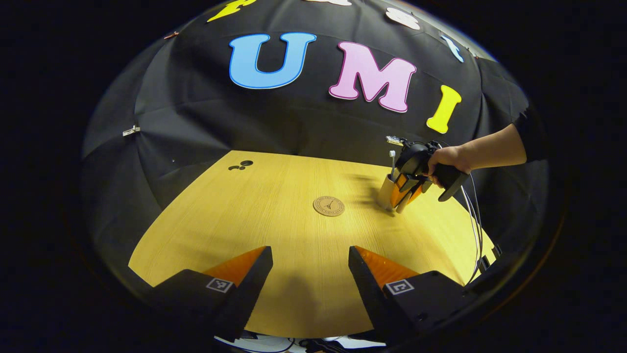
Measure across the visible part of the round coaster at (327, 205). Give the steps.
Real size ~ 8.6 cm
Edges: (313, 203), (344, 209)
Size in the image = sqrt((344 - 313)**2 + (209 - 203)**2) = 32 px
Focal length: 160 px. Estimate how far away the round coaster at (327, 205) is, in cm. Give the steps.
Distance = focal length * real size / size in the image = 160 * 8.6 / 32 = 43.0 cm
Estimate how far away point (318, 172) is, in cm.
60.0
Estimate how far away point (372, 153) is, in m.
0.694
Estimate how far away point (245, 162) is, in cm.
59.1
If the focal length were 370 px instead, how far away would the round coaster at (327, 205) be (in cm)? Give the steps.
Distance = focal length * real size / size in the image = 370 * 8.6 / 32 = 99.4 cm
